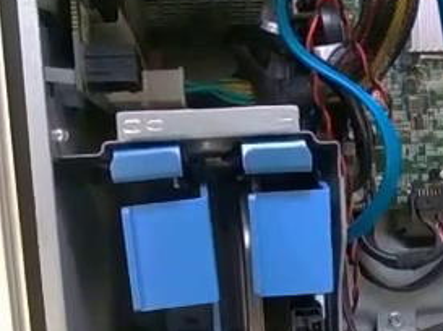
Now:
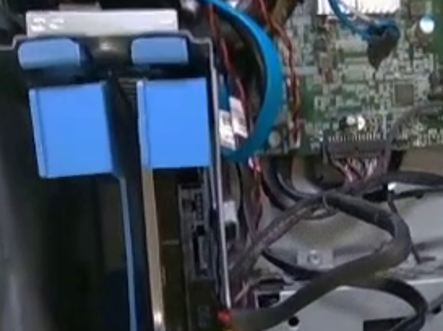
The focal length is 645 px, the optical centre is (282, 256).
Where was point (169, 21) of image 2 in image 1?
[289, 120]
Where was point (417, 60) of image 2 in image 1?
out of view
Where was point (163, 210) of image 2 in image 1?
out of view
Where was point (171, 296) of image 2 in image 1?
out of view
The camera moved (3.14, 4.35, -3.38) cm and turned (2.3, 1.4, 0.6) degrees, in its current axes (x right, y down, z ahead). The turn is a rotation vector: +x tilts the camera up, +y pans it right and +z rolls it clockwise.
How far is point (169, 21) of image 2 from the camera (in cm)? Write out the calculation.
Same point in image 1: (289, 120)
Lens distortion: small
Without the rotation = (289, 120) rotated by (-2.3, -1.4, -0.6) degrees = (272, 147)
Disparity in y = 147 - 21 = 126 px
Pixels from centre = 147 - 256 = -109 px
Depth = (focal length · move down - pixels from centre · move ahead) / disparity = (645 · 4.35 - (-109) · (-3.38)) / 126 = (2805.75 - 368.42) / 126 = 2437.33 / 126 = 19.3 cm
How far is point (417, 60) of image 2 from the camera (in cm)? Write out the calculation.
Same point in image 1: out of view, so can't triangulate
Estimated depth ≈ 34.4 cm
